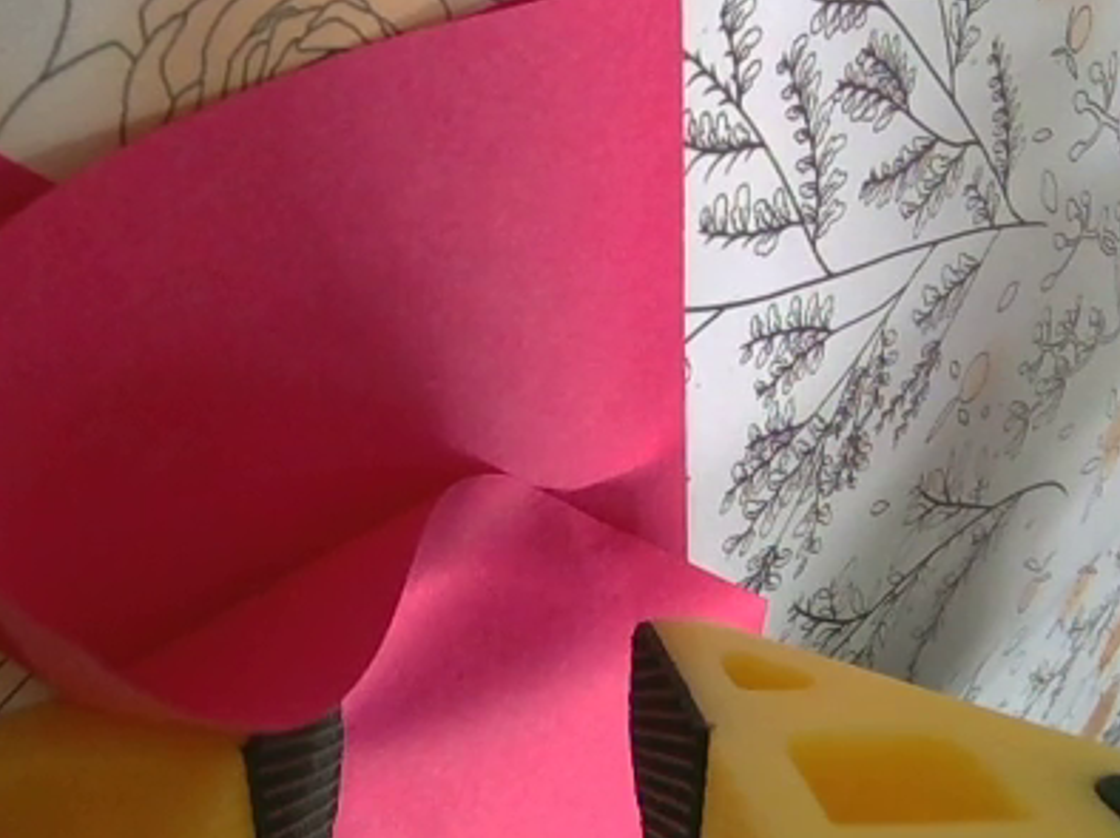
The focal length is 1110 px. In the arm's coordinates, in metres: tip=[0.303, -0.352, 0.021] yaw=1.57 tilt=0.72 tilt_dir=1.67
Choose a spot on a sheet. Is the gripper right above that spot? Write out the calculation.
Sheet: pixel (302, 407)
Going straight down, the gripper lands at: (425, 634)
Offset right in the image ≈ -0.011 m
Offset up in the image ≈ 0.027 m
Image right, in the arm's axes = (cos(yaw), sin(yaw)) = (cos(1.57), sin(1.57)) = (0.001, 1.000)
Image up, in the arm's axes = (-sin(yaw), cos(yaw)) = (-1.000, 0.001)
Move = offset right × image right + offset up × image up = -0.011 × (0.001, 1.000) + 0.027 × (-1.000, 0.001) = (-0.027, -0.011) m
Target = tip + move = (0.303, -0.352) + (-0.027, -0.011) = (0.276, -0.363) m
Distance to move = √((-0.027)² + (-0.011)²) = 0.029 m
Lined up (within 0.02 m)? 0.029 ≥ 0.02, so no
